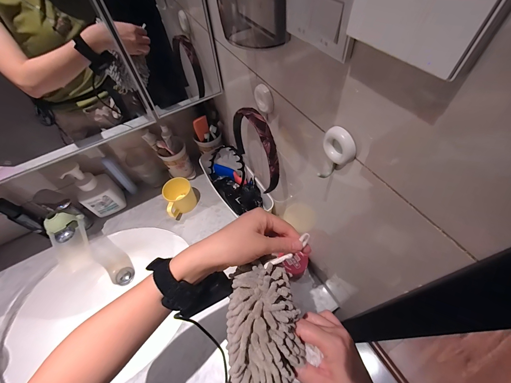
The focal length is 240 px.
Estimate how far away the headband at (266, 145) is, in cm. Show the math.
Edges: (241, 107), (273, 190)
Real size ≈ 16.6 cm
Apparent size = √((273 − 241)² + (190 − 107)²) = 89 px
Depth = focal length × real size ÷ apparent size = 240 × 16.6 ÷ 89 = 44.8 cm
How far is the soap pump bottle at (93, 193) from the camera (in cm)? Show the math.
Edges: (68, 162), (115, 213)
Real size ≈ 19.1 cm
Apparent size = √((115 − 68)² + (213 − 162)²) = 69 px
Depth = focal length × real size ÷ apparent size = 240 × 19.1 ÷ 69 = 66.4 cm
